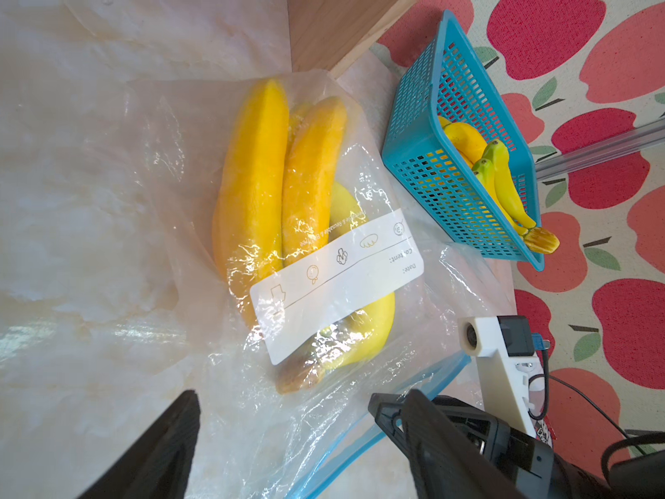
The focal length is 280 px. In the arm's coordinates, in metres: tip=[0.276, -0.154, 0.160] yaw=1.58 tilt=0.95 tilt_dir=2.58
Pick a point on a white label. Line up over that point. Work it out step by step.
White label: pixel (342, 280)
Spot straight below the gripper: (183, 364)
Offset right in the image: about 0.065 m
Offset up in the image: about 0.052 m
Image right, in the arm's axes = (cos(yaw), sin(yaw)) = (cos(1.58), sin(1.58)) = (-0.009, 1.000)
Image up, in the arm's axes = (-sin(yaw), cos(yaw)) = (-1.000, -0.009)
Move = offset right * image right + offset up * image up = 0.065 * (-0.009, 1.000) + 0.052 * (-1.000, -0.009) = (-0.053, 0.065) m
Target = tip + move = (0.276, -0.154) + (-0.053, 0.065) = (0.223, -0.089) m
Length of the move = sqrt((-0.053)^2 + 0.065^2) = 0.084 m
Lined up before moving (within 0.02 m)? 0.084 >= 0.02, so no
